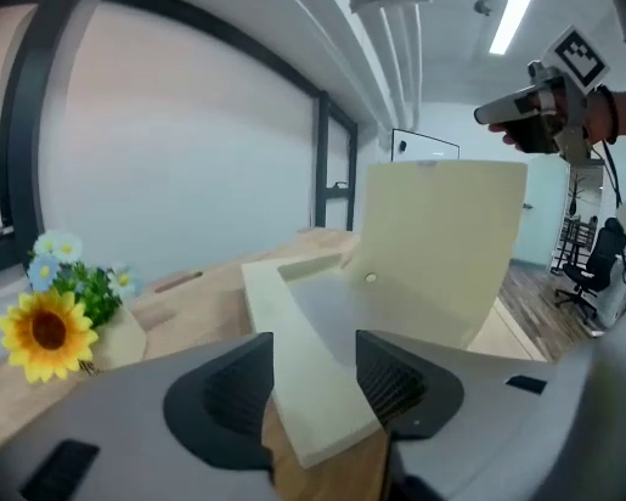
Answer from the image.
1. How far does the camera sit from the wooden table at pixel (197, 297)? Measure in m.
0.331
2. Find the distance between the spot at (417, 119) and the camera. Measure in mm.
1908
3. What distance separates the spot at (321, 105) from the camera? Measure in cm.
123.6
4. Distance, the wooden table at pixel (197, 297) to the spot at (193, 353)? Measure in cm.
32.5
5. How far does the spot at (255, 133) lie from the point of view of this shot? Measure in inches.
34.2
